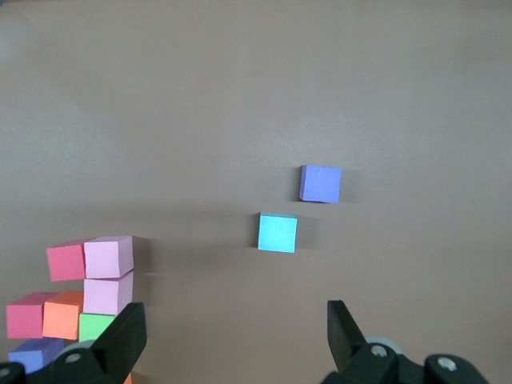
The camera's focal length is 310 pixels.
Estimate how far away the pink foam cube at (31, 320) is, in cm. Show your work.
Physical span ~ 7.9 cm
Edges: (31, 293), (31, 337)
Span in the image = 337 - 293 = 44 px
Distance = focal length * physical span / span in the image = 310 * 7.9 / 44 = 55.7 cm
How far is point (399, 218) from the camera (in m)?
0.573
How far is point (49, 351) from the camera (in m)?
0.554
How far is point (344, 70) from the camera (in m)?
0.560
